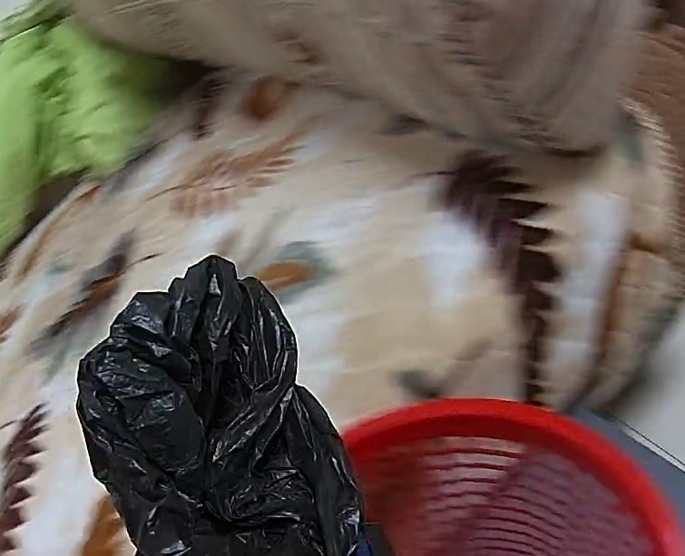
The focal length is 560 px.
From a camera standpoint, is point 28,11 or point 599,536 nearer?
point 599,536

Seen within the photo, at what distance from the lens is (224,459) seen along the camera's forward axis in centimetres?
10.6

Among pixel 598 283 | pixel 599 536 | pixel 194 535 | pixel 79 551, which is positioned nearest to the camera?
pixel 194 535

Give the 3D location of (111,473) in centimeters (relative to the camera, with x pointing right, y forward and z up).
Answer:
(-4.7, 10.2, -3.9)

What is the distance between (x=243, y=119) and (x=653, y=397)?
61.5 centimetres

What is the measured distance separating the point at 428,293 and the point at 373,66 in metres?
0.180

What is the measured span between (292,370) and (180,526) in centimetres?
4.1

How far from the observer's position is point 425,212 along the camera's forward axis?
357mm

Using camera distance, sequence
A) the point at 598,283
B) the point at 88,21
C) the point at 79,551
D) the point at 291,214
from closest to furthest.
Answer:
the point at 79,551, the point at 598,283, the point at 291,214, the point at 88,21

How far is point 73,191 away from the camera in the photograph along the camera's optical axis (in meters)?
0.759

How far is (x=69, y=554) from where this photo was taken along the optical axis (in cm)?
26.7

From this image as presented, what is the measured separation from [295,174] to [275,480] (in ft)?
1.259

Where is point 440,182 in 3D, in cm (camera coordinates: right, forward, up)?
(6.7, 37.1, 6.5)

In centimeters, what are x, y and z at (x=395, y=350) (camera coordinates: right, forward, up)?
(2.9, 29.9, -3.9)

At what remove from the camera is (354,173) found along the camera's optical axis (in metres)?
0.427

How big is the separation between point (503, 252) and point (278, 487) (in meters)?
0.247

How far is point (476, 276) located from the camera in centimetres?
31.5

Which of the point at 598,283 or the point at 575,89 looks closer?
the point at 575,89

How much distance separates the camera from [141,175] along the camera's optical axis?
2.096 ft

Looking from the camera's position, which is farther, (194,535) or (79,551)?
(79,551)

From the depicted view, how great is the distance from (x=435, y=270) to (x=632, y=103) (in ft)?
0.679

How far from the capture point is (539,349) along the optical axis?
320mm

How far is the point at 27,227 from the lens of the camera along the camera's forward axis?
735 millimetres
